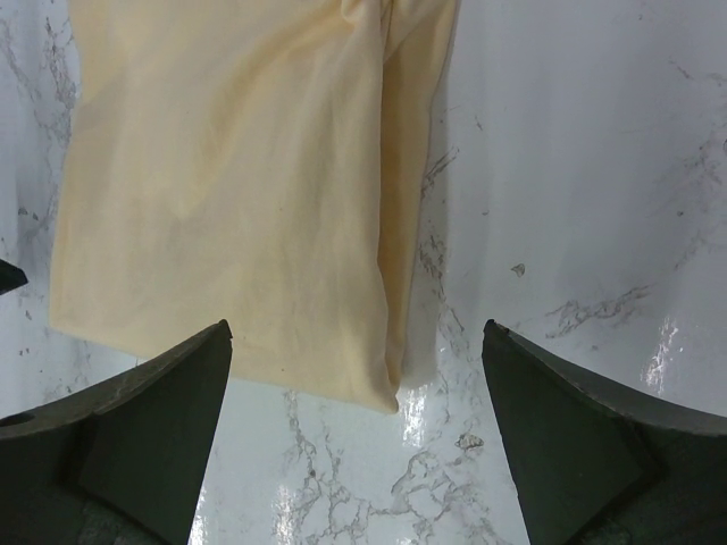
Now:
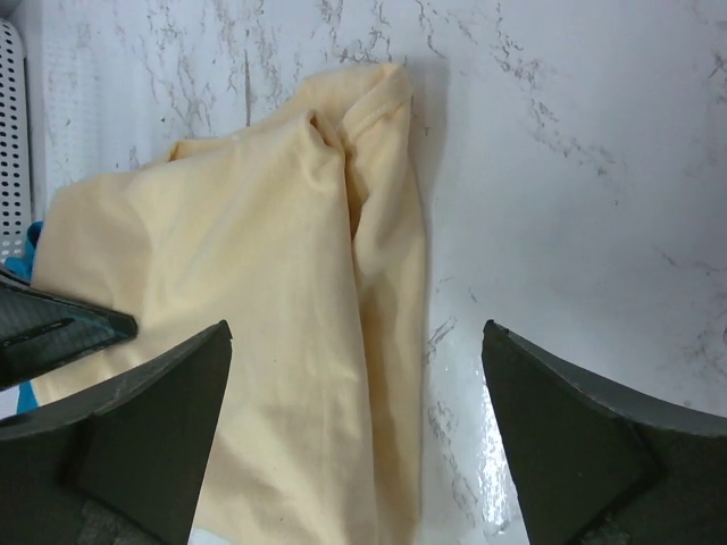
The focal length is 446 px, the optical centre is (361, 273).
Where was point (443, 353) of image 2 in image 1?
[441, 185]
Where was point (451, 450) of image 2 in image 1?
[441, 283]
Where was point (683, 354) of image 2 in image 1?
[683, 166]
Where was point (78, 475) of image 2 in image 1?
on the gripper
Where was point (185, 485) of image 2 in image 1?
on the gripper
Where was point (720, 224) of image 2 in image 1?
out of view
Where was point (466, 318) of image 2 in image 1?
[468, 147]
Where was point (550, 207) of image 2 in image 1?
[570, 26]
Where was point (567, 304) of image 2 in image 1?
[576, 125]
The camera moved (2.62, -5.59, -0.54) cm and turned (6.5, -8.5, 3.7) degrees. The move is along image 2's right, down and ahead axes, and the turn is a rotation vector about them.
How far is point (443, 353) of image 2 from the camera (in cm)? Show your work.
In image 1: (441, 185)
Lens distortion: small
Corrected for the turn = (441, 185) rotated by (-6.5, 8.5, -3.7) degrees = (505, 227)
Shift in y = 227 - 353 = -126 px
Pixels from centre = 227 - 273 = -46 px
Depth = (focal length * move down - pixels from centre * move ahead) / shift = (446 * (-5.59) - (-46) * (-0.54)) / (-126) = (-2493.14 - 24.84) / (-126) = -2517.98 / (-126) = 20.0 cm
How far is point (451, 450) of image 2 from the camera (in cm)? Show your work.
In image 1: (441, 283)
Lens distortion: small
Corrected for the turn = (441, 283) rotated by (-6.5, 8.5, -3.7) degrees = (515, 328)
Shift in y = 328 - 450 = -122 px
Pixels from centre = 328 - 273 = 55 px
Depth = (focal length * move down - pixels from centre * move ahead) / shift = (446 * (-5.59) - 55 * (-0.54)) / (-122) = (-2493.14 - (-29.7)) / (-122) = -2463.44 / (-122) = 20.2 cm
